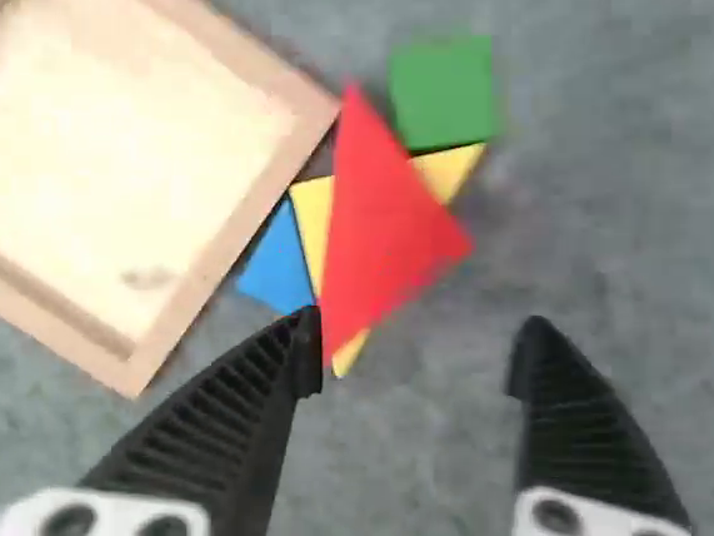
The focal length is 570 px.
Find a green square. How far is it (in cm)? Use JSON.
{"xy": [442, 90], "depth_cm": 21.1}
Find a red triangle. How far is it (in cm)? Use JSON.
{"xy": [383, 217], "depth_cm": 20.3}
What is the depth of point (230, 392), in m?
0.099
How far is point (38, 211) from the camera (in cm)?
20.4
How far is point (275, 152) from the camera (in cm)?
20.9
